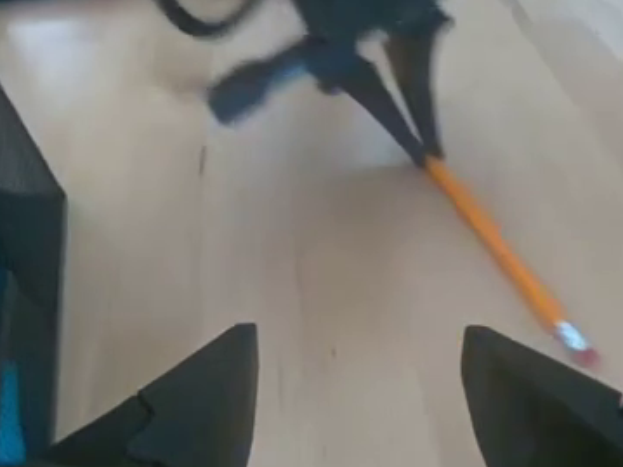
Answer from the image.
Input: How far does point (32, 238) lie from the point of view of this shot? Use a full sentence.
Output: Point (32, 238) appears at a camera distance of 26.5 centimeters.
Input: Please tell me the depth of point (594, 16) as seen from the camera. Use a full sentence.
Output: From the lens, point (594, 16) is about 44.4 centimeters away.
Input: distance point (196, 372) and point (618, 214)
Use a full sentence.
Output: The distance of point (196, 372) from point (618, 214) is about 27.1 centimeters.
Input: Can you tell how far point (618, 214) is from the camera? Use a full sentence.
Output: From where the picture was taken, point (618, 214) is about 28.7 centimeters away.
